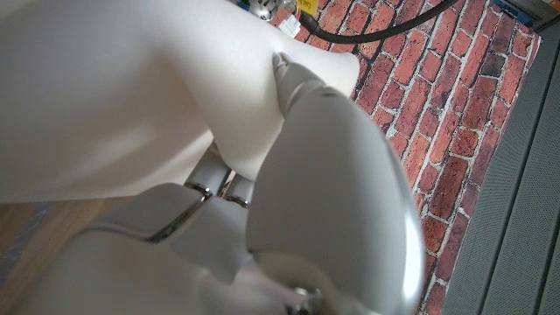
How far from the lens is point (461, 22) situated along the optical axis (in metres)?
0.658

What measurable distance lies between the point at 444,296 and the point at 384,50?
0.682 meters

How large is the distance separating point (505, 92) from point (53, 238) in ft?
3.790

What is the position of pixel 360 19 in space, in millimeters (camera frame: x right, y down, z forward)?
(245, -423, 614)

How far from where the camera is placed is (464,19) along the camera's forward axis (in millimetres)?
661

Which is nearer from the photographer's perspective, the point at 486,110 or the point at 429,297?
the point at 429,297

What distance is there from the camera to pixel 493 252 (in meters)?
1.128

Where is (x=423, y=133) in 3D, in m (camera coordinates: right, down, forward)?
(0.431, -0.089, 0.600)

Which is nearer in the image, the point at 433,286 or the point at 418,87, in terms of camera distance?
the point at 433,286

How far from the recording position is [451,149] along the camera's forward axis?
24.09 inches

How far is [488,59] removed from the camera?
2.155ft

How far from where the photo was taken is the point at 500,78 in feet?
2.123

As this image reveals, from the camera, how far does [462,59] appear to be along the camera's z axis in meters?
0.645

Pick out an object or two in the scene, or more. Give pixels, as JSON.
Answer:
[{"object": "foam", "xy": [131, 87]}]

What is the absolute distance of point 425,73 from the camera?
2.039 ft

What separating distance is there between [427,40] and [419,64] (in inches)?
3.37

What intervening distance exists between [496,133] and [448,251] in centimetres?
38.1

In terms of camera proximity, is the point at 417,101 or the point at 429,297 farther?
the point at 417,101
